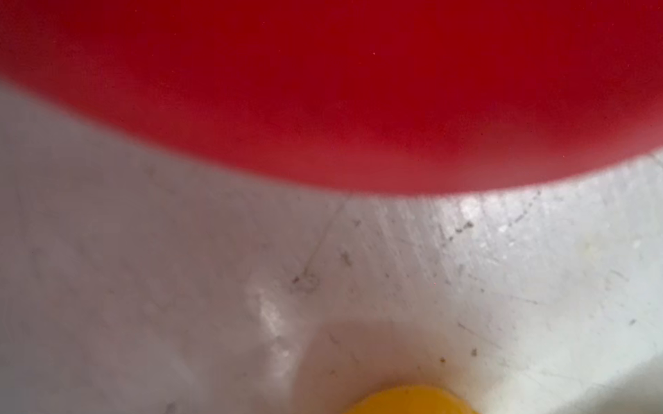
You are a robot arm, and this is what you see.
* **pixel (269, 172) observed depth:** 8.4 cm
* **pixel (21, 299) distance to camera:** 9.1 cm
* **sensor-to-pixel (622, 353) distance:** 10.7 cm
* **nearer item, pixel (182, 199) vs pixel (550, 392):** pixel (182, 199)
